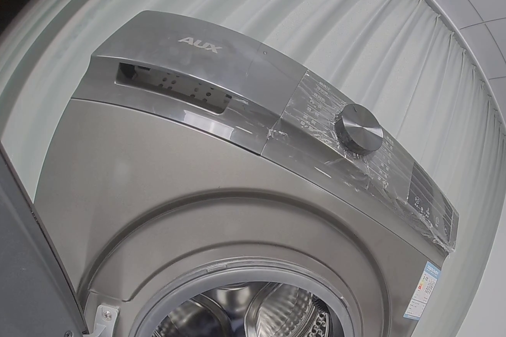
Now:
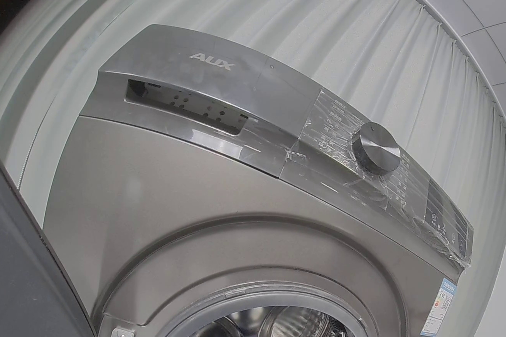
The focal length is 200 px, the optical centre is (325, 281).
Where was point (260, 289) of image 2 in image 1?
[242, 264]
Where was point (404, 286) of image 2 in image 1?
[387, 267]
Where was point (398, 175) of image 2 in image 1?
[381, 156]
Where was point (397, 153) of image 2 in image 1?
[379, 133]
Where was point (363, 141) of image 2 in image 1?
[346, 122]
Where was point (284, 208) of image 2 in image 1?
[266, 184]
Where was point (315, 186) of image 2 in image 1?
[297, 164]
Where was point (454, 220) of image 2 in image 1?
[439, 205]
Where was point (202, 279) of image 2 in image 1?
[186, 254]
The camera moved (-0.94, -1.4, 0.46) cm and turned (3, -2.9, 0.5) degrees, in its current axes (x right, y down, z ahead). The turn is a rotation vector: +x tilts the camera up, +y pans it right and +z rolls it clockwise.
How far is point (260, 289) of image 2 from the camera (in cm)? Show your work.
In image 1: (242, 264)
Lens distortion: small
Without the rotation = (242, 264) rotated by (-3, 2.9, -0.5) degrees = (254, 275)
Parallax in y = 275 - 289 = -14 px
Pixels from centre = 275 - 281 = -6 px
Depth = (focal length * move down - pixels from centre * move ahead) / parallax = (200 * (-1.4) - (-6) * 0.46) / (-14) = (-280 - (-2.76)) / (-14) = -277.24 / (-14) = 19.8 cm
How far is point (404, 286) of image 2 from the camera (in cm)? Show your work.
In image 1: (387, 267)
Lens distortion: small
Without the rotation = (387, 267) rotated by (-3, 2.9, -0.5) degrees = (398, 277)
Parallax in y = 277 - 286 = -9 px, too small to triangulate
Depth ≈ 27.8 cm
